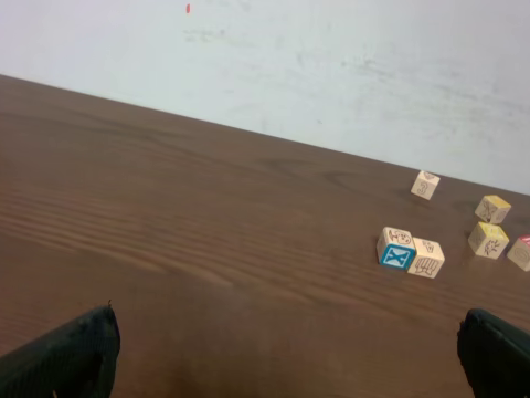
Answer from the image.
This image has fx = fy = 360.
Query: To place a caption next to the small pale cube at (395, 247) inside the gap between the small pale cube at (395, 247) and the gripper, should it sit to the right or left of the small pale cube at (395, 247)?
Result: left
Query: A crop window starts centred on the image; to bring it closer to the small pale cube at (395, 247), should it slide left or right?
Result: right
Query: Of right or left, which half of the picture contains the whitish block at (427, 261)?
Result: right
